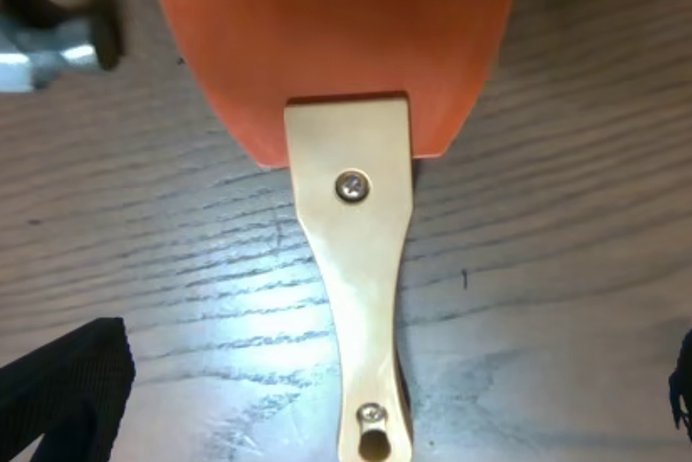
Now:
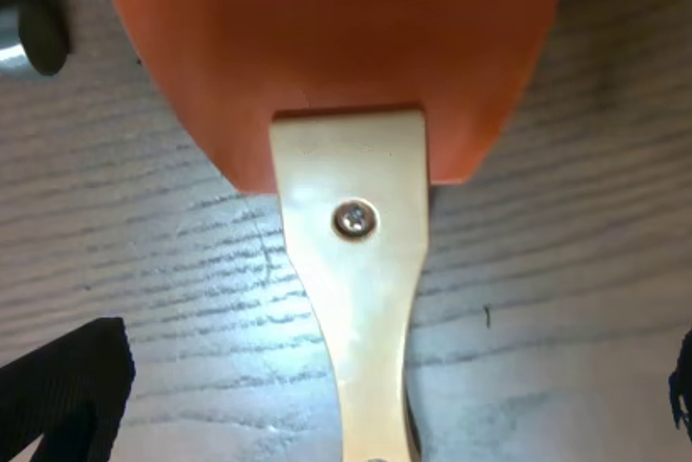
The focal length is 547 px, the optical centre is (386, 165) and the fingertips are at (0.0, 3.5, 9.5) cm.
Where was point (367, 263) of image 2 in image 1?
[362, 224]
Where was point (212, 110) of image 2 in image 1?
[240, 96]
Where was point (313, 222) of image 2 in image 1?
[318, 190]
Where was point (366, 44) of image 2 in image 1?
[361, 43]
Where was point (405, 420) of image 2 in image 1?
[396, 373]
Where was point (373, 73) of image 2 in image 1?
[367, 66]
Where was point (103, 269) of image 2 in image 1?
[139, 239]
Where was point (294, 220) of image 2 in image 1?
[303, 189]
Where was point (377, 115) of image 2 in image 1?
[369, 101]
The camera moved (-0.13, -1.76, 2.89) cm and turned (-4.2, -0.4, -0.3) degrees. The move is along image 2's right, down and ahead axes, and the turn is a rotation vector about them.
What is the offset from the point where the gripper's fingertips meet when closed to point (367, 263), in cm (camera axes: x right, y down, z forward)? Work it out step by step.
In image 1: (362, 224)
Lens distortion: small
With the camera's turn undone = (362, 224) rotated by (4.2, 0.4, 0.3) degrees = (366, 184)
Parallax in y = 184 − 263 = -79 px
Pixels from centre = 184 − 165 = 19 px
Depth = (focal length × move down − pixels from centre × move ahead) ÷ parallax = (547 × (-1.76) − 19 × 2.89) ÷ (-79) = (-962.72 − 54.91) ÷ (-79) = -1017.63 ÷ (-79) = 12.9 cm
Right of the camera = (x − centre x) × depth ÷ focal length = (367 − 386) × 12.9 ÷ 547 = -0.4 cm
Down from the camera = (y − centre y) × depth ÷ focal length = (263 − 165) × 12.9 ÷ 547 = 2.3 cm
From the fingertips = (right, down, depth) − fingertips = (-0.4, 2.3, 12.9) − (0.0, 3.5, 9.5) = (-0.4, -1.2, 3.4) cm
Would the fingertips close on that exact spot? no
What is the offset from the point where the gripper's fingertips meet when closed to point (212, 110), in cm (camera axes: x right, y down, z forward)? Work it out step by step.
In image 1: (240, 96)
Lens distortion: small
With the camera's turn undone = (240, 96) rotated by (4.2, 0.4, 0.3) degrees = (243, 54)
Parallax in y = 54 − 110 = -56 px
Pixels from centre = 54 − 165 = -111 px
Depth = (focal length × move down − pixels from centre × move ahead) ÷ parallax = (547 × (-1.76) − (-111) × 2.89) ÷ (-56) = (-962.72 − (-320.79)) ÷ (-56) = -641.93 ÷ (-56) = 11.5 cm
Right of the camera = (x − centre x) × depth ÷ focal length = (212 − 386) × 11.5 ÷ 547 = -3.7 cm
Down from the camera = (y − centre y) × depth ÷ focal length = (110 − 165) × 11.5 ÷ 547 = -1.2 cm
From the fingertips = (right, down, depth) − fingertips = (-3.7, -1.2, 11.5) − (0.0, 3.5, 9.5) = (-3.7, -4.7, 2.0) cm
Would the fingertips close on that exact spot? no
